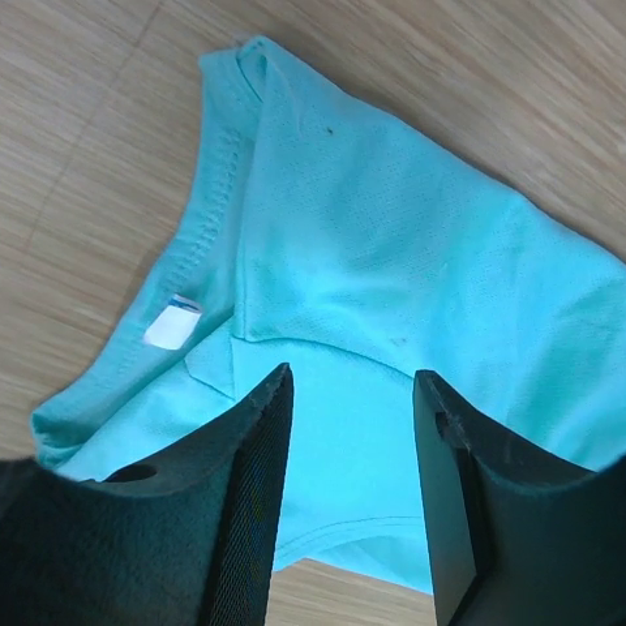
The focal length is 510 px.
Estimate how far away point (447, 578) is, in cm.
9.2
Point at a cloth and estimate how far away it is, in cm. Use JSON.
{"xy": [342, 251], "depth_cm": 18.9}
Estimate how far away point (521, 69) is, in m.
0.167
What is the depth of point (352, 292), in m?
0.197
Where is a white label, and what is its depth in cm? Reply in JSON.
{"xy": [174, 326], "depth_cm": 18.9}
